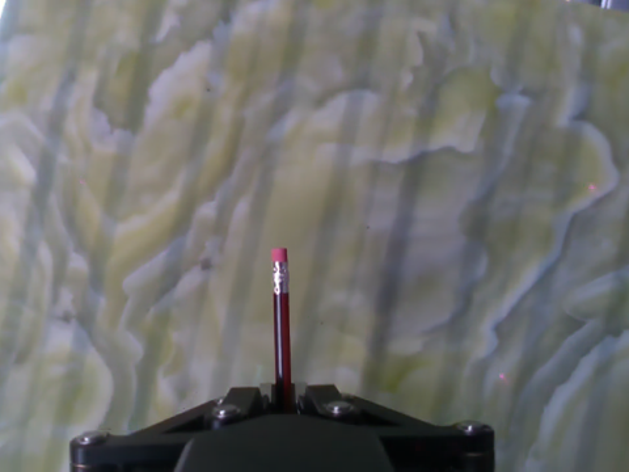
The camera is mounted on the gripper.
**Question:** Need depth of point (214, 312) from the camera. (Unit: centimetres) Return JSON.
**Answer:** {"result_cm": 32.2}

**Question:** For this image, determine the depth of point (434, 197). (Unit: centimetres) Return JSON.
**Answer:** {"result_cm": 32.5}

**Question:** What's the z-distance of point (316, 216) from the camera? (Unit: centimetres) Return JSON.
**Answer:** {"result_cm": 32.4}

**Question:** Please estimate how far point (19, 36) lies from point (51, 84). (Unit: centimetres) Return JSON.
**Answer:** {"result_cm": 3.3}

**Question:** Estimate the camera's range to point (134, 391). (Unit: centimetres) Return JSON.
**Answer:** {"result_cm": 32.1}

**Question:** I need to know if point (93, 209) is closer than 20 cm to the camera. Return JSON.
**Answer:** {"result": false}

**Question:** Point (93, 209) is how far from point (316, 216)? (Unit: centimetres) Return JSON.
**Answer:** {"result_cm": 12.3}

